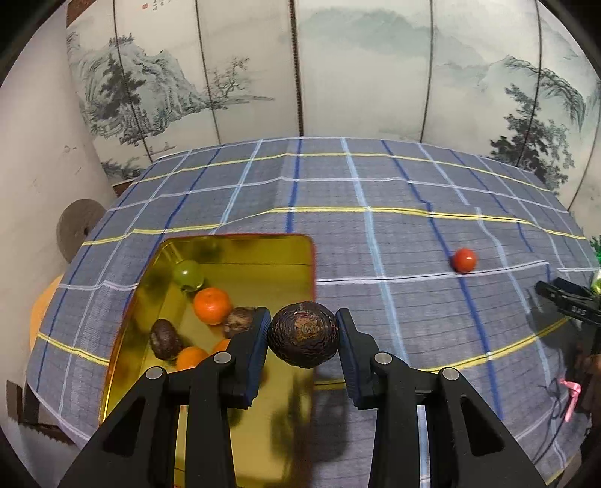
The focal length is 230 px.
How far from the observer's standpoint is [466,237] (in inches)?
10.92

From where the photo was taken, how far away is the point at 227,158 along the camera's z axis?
48.1 centimetres

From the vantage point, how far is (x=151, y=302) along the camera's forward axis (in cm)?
21.0

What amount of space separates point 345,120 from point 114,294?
0.890 metres

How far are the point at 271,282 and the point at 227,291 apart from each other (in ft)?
0.164

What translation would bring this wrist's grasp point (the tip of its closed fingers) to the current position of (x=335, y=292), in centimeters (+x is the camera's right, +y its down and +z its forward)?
(3.5, 0.5, 10.4)

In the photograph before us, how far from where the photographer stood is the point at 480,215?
0.303 m

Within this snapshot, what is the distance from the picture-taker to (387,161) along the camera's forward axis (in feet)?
1.415

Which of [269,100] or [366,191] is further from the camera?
[269,100]

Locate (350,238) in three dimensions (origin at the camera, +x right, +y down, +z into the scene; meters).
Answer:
(0.061, -0.020, 0.286)

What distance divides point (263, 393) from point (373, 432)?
0.326ft

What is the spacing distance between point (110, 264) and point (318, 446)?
37.5 cm

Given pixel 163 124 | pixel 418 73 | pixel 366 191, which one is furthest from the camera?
pixel 163 124

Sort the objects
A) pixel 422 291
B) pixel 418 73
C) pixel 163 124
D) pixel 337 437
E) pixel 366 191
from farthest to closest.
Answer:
pixel 163 124, pixel 418 73, pixel 366 191, pixel 422 291, pixel 337 437

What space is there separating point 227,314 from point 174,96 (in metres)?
1.213

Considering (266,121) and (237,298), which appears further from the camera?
(266,121)

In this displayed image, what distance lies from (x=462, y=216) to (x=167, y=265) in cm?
43.2

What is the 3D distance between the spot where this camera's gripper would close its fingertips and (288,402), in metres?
0.097

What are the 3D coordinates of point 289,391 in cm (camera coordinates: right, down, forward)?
(-1.0, 11.7, 17.2)

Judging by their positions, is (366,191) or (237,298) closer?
(237,298)

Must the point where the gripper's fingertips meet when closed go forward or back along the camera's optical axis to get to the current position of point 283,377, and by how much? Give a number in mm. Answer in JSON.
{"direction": "forward", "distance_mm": 50}

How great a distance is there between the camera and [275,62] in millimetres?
636

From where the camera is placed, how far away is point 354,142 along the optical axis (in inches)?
19.97

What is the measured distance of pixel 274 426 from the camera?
150mm

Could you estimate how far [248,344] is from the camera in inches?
3.26

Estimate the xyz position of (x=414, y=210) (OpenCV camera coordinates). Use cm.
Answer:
(16.7, -6.4, 30.8)

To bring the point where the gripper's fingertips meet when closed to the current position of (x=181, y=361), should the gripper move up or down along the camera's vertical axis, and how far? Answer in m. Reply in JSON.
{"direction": "down", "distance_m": 0.056}
